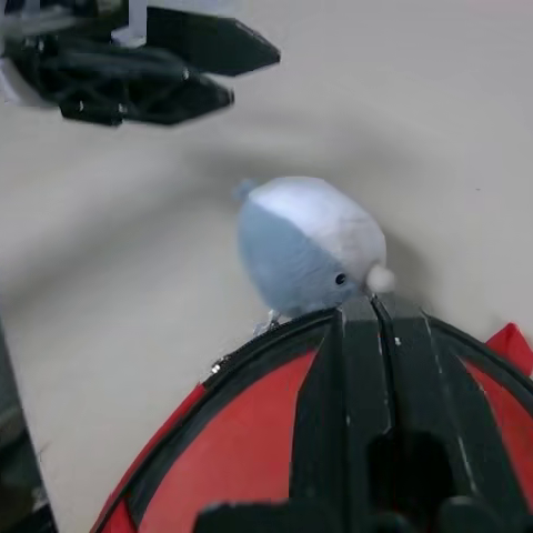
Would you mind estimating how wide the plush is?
Around 2.6in.
